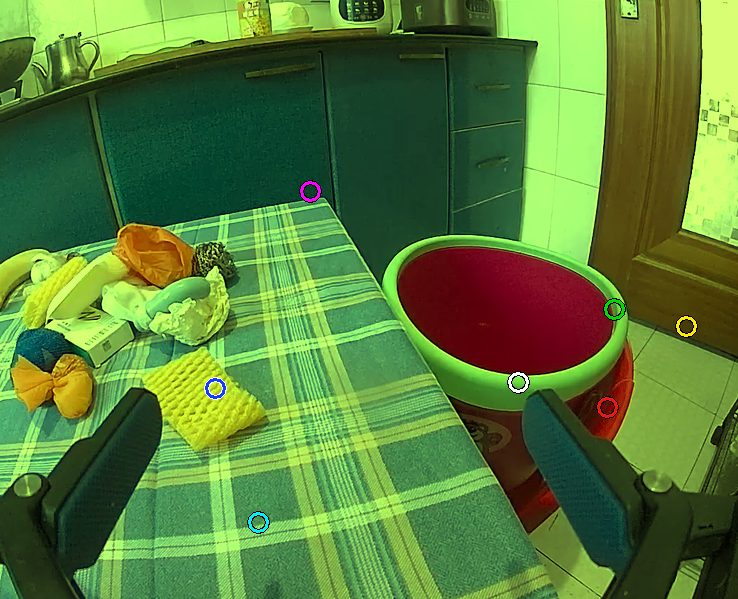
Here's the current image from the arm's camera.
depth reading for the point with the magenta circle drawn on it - 90.5 centimetres.
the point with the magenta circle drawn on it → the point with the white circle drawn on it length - 70.7 centimetres.
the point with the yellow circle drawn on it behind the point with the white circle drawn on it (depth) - 69.6 centimetres.
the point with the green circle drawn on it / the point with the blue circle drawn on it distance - 36.9 centimetres.
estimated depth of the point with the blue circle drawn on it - 26.5 centimetres.
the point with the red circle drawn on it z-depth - 33.5 centimetres.
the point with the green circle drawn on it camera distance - 38.1 centimetres.
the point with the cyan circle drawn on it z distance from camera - 19.9 centimetres.
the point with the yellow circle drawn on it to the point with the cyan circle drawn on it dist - 128.1 centimetres.
